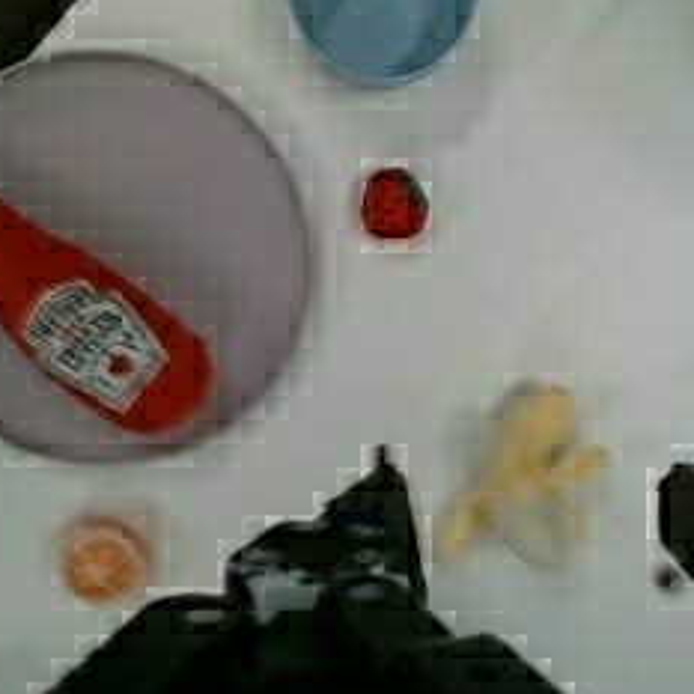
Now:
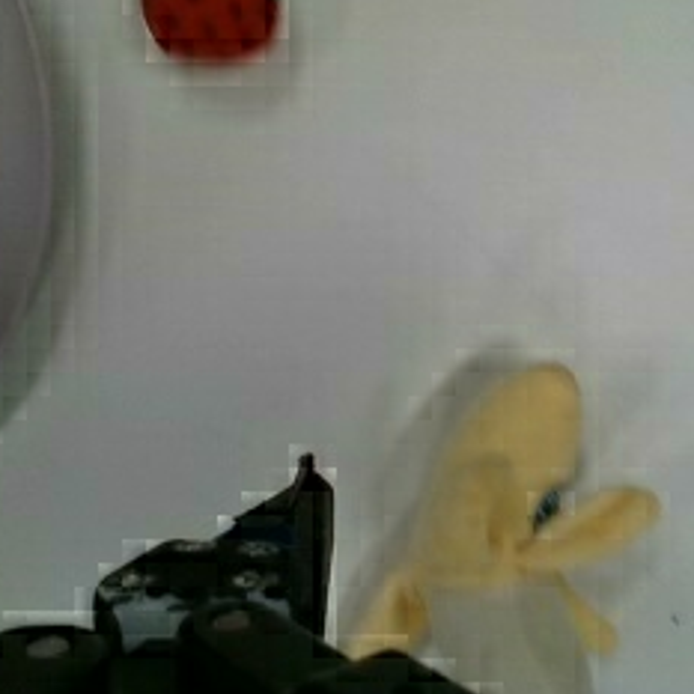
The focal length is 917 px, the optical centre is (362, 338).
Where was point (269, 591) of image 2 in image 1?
on the gripper
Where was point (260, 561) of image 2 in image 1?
on the gripper
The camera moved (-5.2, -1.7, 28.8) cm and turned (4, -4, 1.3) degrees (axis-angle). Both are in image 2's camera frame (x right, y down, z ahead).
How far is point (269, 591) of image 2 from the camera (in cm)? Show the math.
Same point in image 1: it moves with the camera, so can't triangulate
Depth by eye ~ 11.2 cm
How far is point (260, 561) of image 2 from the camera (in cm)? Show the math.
Same point in image 1: it moves with the camera, so can't triangulate
Depth by eye ~ 12.2 cm
